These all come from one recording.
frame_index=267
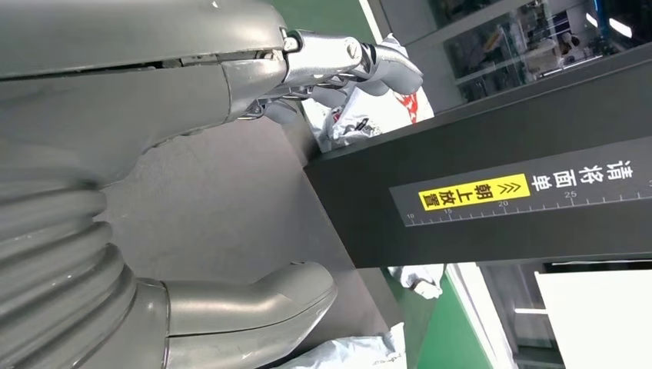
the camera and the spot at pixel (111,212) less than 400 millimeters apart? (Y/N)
Y
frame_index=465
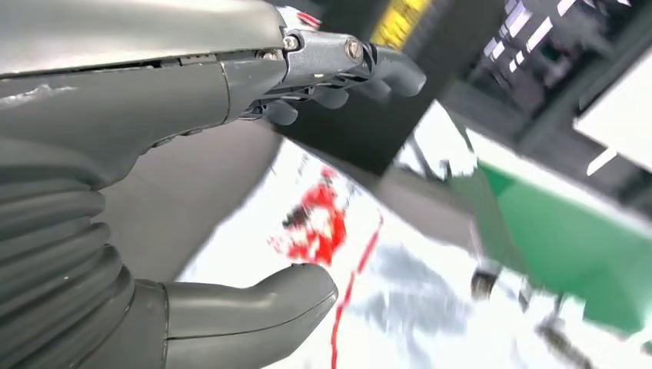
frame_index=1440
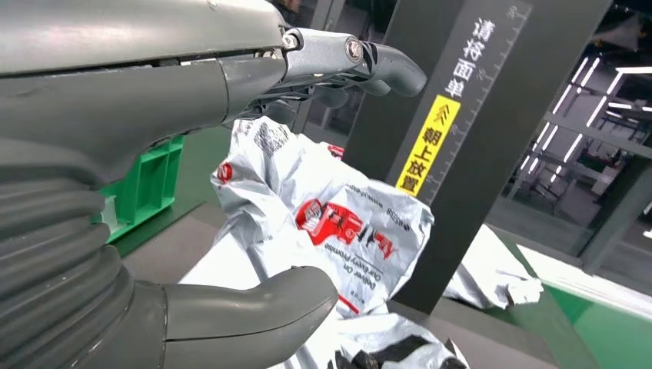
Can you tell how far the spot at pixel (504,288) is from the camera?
426 millimeters
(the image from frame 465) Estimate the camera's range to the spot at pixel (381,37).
295 millimeters
